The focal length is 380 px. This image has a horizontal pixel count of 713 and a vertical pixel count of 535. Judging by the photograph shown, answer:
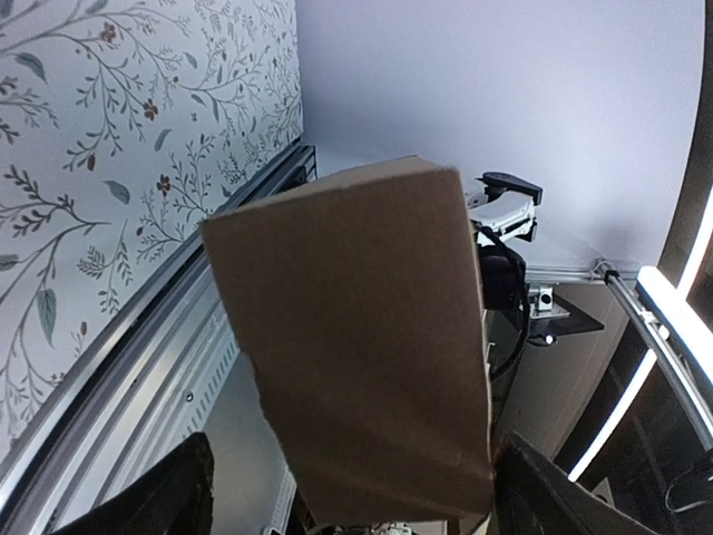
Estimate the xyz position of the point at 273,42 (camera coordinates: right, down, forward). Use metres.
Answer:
(-0.121, -0.333, 0.504)

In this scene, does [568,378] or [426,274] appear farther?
[568,378]

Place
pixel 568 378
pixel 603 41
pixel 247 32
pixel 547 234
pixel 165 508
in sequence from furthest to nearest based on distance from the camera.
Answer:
pixel 568 378, pixel 547 234, pixel 603 41, pixel 247 32, pixel 165 508

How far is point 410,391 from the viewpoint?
0.240 feet

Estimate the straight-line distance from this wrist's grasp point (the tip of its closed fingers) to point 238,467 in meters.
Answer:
0.42

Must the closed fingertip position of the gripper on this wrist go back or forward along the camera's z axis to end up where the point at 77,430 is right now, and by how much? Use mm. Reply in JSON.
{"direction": "forward", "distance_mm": 90}

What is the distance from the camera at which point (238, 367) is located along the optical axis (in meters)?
0.44

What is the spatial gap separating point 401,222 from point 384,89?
0.71 metres

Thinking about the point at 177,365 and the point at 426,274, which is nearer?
the point at 426,274

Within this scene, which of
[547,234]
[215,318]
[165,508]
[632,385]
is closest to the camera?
[165,508]

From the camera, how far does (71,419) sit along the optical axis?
0.18m

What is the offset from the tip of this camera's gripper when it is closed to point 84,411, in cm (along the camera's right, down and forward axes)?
(-17.8, 4.7, 10.2)

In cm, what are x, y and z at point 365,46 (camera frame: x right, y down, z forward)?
(2.5, -41.7, 65.4)

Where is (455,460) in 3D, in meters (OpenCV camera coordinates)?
(0.024, 0.046, 0.078)

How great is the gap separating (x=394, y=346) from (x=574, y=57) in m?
0.83

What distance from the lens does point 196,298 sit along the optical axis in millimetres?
344

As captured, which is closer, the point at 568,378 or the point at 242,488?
the point at 242,488

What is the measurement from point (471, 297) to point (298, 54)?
70.3 centimetres

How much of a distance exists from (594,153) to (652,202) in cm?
23.8

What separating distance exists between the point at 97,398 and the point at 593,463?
4127 millimetres

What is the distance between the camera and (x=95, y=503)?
0.18m

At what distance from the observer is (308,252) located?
0.07 m

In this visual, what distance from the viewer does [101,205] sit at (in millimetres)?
211

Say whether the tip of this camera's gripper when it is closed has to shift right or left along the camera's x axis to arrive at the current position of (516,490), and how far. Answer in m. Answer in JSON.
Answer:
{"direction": "right", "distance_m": 0.040}

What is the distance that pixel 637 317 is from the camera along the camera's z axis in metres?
0.69

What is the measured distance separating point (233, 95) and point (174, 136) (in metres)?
0.14

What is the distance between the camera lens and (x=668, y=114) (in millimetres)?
637
